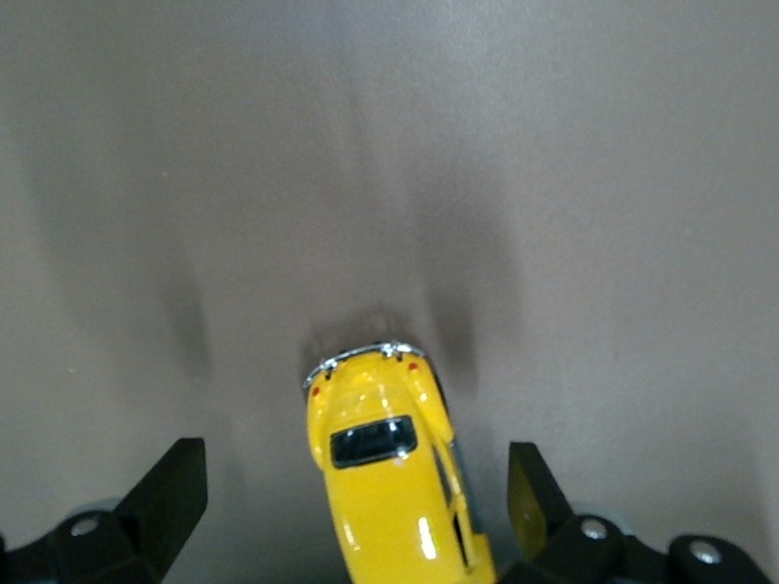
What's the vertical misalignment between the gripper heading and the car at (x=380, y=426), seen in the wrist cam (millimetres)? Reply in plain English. Approximately 16 millimetres up.
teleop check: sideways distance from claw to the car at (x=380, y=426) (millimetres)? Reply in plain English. 6 millimetres right, roughly.
